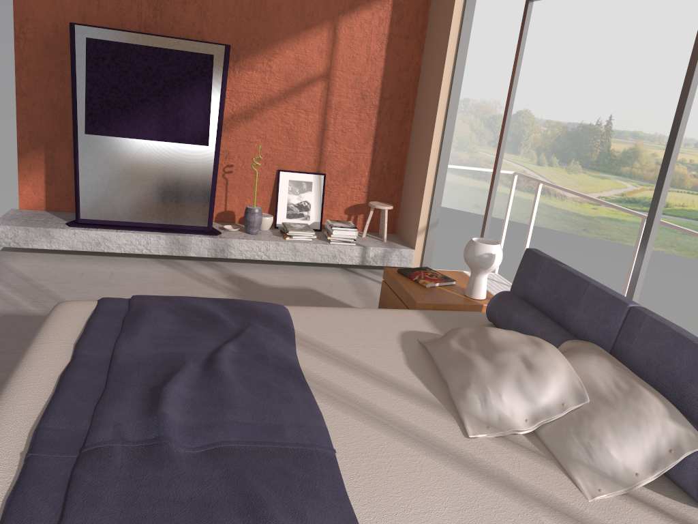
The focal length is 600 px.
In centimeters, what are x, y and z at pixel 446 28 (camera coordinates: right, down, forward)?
(84, -201, 521)

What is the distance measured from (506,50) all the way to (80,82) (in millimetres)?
18812

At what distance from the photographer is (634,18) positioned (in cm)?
1907

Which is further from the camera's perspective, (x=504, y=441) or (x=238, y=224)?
(x=238, y=224)

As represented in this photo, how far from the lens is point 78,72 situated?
4.70m

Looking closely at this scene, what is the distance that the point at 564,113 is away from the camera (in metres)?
20.5

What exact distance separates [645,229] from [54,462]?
8.87 ft

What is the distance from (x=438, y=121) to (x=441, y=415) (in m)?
3.65

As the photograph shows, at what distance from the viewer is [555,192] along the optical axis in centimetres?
2115

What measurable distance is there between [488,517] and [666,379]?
978mm

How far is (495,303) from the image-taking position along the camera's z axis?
3086mm

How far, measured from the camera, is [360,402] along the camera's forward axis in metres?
2.21

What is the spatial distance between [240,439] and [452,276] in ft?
7.71

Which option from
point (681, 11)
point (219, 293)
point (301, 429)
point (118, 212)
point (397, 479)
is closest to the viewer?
point (397, 479)

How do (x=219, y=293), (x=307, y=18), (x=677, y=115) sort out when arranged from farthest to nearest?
(x=307, y=18) > (x=219, y=293) > (x=677, y=115)

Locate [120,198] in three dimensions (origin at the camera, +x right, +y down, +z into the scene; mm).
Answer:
(-1892, -522, 5000)

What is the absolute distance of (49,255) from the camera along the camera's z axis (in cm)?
504

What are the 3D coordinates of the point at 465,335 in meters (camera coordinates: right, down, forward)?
(0.50, 0.32, 2.60)

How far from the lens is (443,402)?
229 centimetres

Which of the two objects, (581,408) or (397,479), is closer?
(397,479)

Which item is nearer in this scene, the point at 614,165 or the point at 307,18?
the point at 307,18

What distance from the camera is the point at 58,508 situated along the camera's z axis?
150 cm

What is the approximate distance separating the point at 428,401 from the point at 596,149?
20.2 metres
